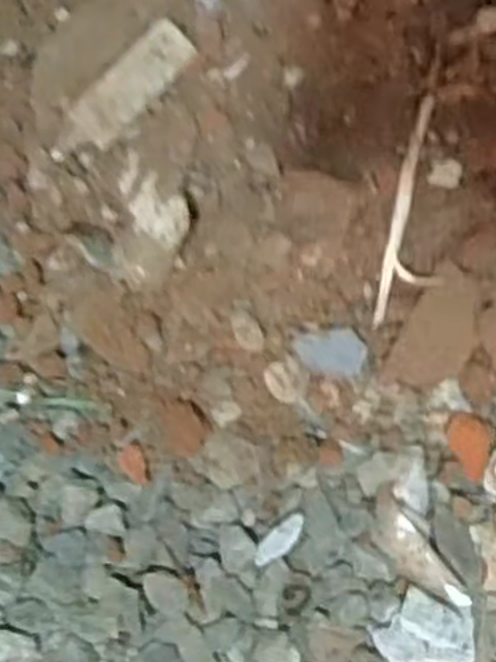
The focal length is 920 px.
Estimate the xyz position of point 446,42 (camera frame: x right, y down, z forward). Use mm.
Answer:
(135, -197, 620)

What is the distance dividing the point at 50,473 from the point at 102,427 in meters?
0.048

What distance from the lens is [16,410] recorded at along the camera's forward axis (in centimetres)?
65.0

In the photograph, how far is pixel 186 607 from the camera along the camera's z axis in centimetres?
65.7

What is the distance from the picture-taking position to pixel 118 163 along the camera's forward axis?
0.596 meters

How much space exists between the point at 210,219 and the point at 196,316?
0.066 meters

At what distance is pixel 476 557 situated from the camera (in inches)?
26.54

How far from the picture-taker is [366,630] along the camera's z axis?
0.658 meters

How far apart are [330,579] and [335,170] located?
285 millimetres

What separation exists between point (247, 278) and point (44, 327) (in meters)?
0.153

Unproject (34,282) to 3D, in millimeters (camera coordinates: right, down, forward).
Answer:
(-154, -35, 651)

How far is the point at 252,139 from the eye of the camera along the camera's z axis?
604 mm

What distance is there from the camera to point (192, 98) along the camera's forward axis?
609 mm

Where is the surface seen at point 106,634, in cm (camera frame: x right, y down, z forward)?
(-9.8, 20.6, 64.5)

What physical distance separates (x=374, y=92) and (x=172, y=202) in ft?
0.553

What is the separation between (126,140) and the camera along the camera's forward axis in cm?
59.6

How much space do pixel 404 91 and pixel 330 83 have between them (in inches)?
2.00

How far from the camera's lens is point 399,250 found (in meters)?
0.622

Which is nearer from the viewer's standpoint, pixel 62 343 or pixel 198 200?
pixel 198 200
